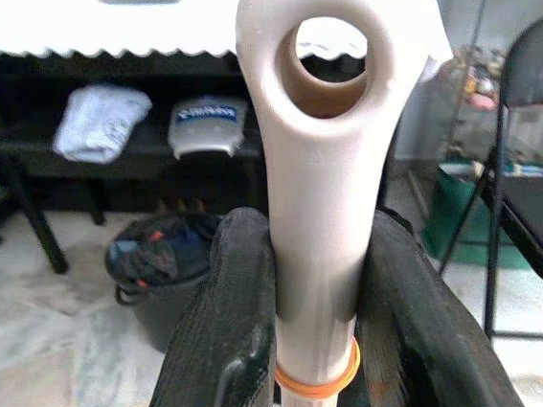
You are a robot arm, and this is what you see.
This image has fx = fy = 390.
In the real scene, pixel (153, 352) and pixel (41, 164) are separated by 52 cm, point to point.
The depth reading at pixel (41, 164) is 93 cm.
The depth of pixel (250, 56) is 6 cm.
